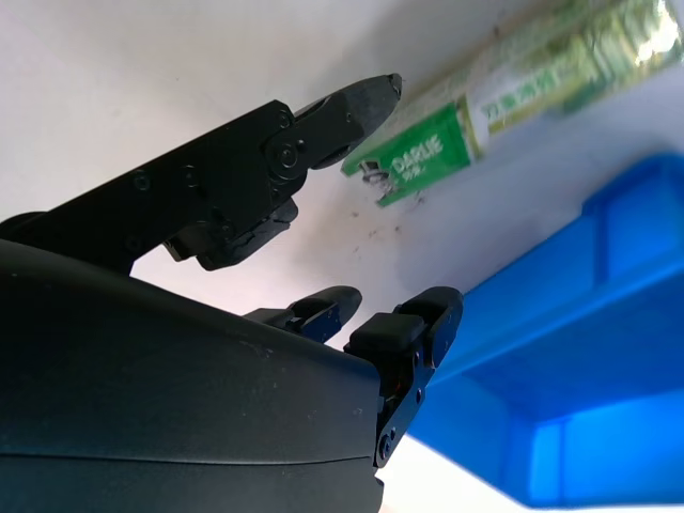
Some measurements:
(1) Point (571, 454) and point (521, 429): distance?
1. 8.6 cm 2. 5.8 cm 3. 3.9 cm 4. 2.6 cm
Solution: 3.
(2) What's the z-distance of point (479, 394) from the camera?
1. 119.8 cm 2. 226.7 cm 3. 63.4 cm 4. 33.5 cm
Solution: 4.
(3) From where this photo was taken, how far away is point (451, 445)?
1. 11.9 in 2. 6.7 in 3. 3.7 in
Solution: 1.
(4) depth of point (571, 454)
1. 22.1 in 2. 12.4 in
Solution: 2.
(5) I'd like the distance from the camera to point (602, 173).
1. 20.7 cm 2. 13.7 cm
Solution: 1.
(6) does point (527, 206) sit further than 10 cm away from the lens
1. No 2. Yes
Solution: 2.
